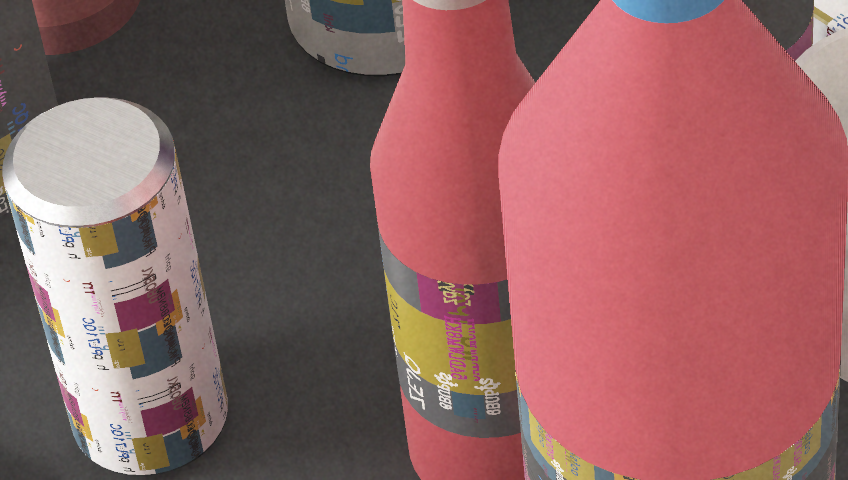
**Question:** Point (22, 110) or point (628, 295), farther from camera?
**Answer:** Point (22, 110)

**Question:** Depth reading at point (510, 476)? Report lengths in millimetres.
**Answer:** ~943 millimeters

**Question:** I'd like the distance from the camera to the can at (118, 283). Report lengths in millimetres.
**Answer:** ~900 millimeters

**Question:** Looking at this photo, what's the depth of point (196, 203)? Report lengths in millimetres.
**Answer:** ~1057 millimeters

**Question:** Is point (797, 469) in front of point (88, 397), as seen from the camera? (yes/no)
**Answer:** Yes

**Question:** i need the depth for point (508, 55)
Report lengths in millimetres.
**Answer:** ~831 millimeters

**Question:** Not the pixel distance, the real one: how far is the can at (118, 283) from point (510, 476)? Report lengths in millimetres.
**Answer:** ~143 millimeters

